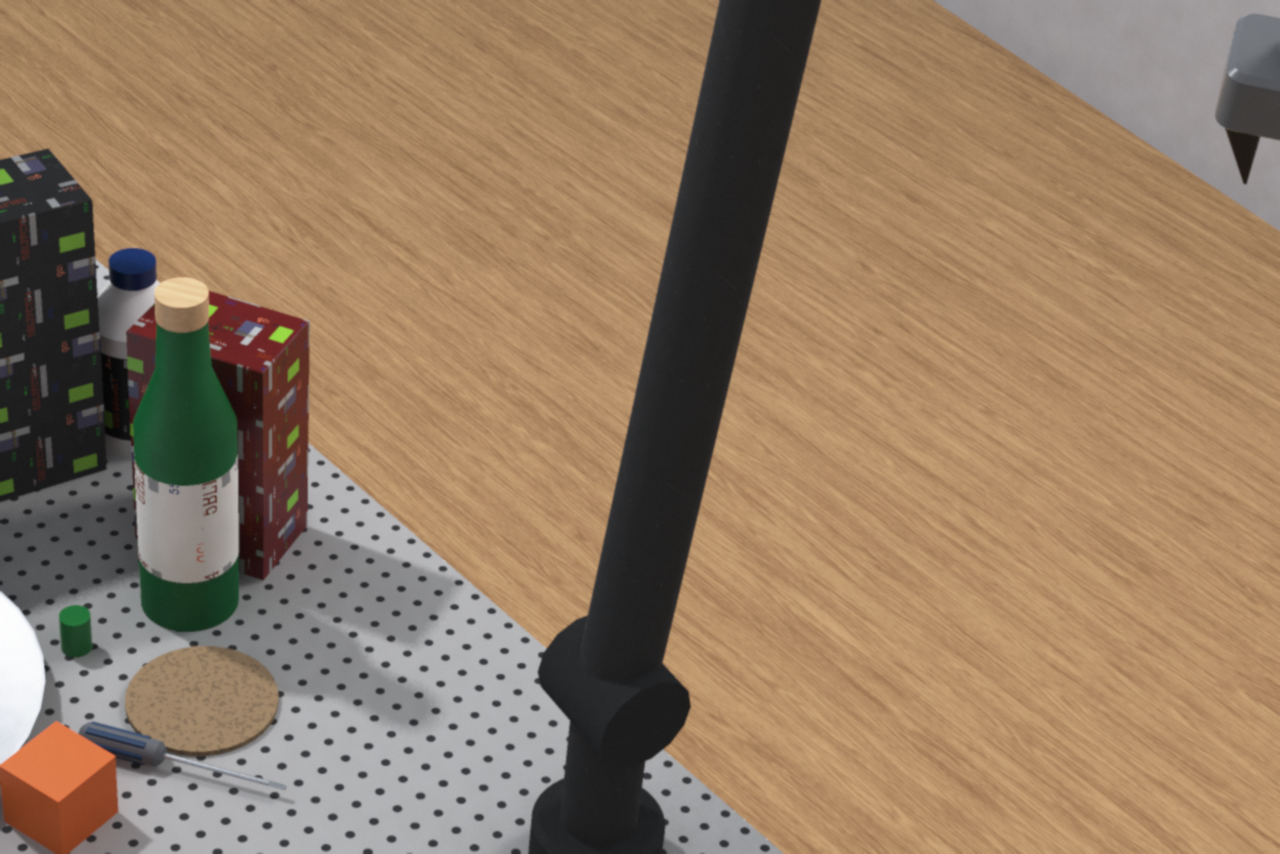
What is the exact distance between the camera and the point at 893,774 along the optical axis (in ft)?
8.800

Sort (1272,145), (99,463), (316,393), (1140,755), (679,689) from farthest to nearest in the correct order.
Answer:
1. (1272,145)
2. (316,393)
3. (1140,755)
4. (99,463)
5. (679,689)

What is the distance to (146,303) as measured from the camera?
1559 millimetres

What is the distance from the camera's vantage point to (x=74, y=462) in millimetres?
1583

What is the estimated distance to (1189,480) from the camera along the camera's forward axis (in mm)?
3157

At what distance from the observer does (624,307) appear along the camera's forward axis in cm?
335.2

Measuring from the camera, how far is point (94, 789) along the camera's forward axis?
1.335m

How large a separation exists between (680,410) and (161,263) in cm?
228.2

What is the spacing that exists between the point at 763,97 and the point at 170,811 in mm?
566

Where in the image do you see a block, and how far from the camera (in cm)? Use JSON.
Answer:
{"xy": [59, 788], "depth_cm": 131.7}

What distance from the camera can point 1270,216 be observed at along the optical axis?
367.9 cm

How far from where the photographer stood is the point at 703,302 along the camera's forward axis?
113.2 cm

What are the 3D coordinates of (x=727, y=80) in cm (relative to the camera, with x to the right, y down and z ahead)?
(3.9, -15.3, 107.3)

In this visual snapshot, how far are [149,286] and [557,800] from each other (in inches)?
17.65

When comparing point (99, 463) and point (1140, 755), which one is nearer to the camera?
point (99, 463)

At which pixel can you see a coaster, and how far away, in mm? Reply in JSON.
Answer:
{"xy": [202, 700], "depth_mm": 1436}

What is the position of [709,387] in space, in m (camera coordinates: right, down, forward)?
(0.033, -0.019, 1.161)

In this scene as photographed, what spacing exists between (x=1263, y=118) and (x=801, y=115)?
252.4 centimetres

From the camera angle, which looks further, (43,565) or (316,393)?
(316,393)
